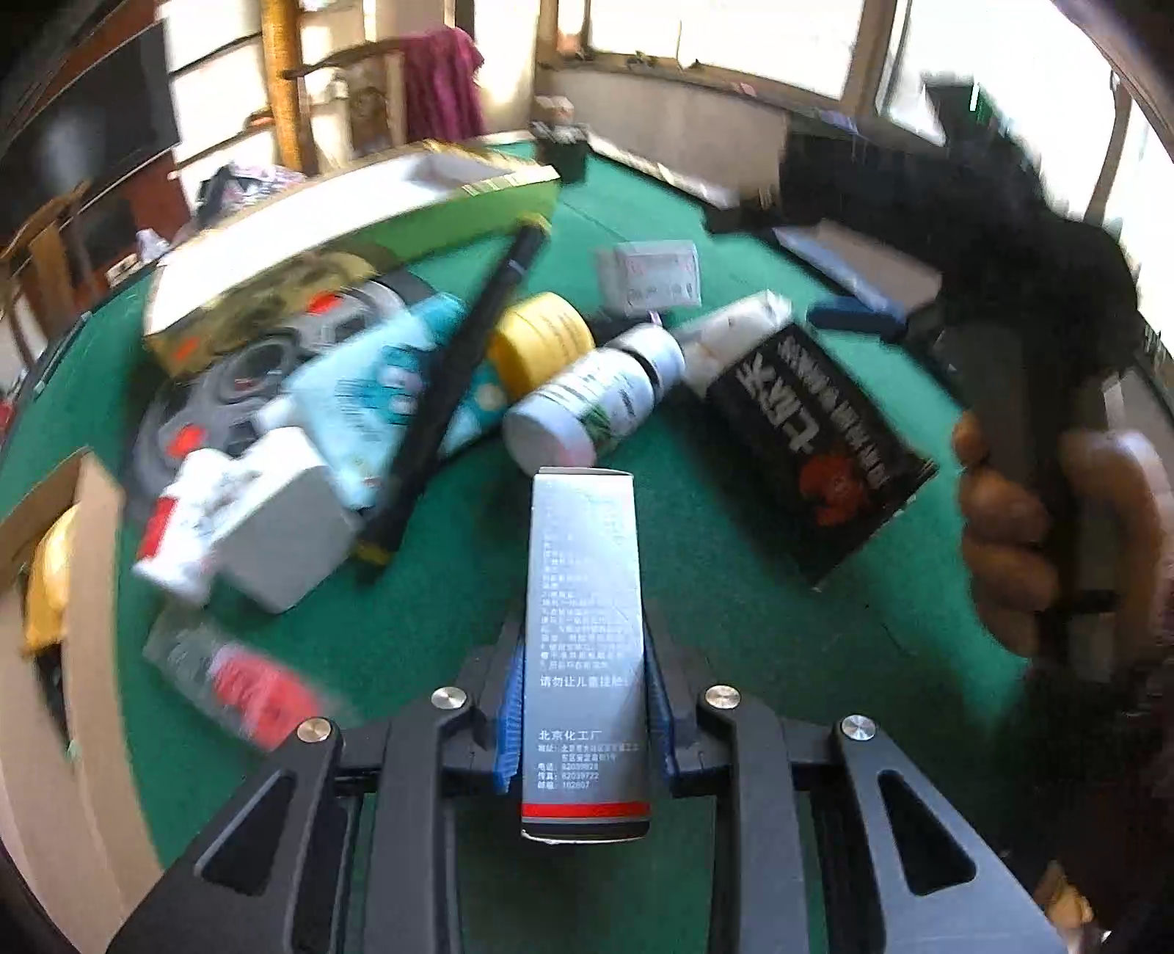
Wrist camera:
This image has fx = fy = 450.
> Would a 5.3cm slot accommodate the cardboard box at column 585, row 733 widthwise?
yes
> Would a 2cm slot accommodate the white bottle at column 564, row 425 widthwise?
no
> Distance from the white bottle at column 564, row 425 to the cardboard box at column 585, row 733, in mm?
approx. 92mm
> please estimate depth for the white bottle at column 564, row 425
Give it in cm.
approx. 14.3cm
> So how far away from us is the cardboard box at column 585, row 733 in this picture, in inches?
approx. 3.4in
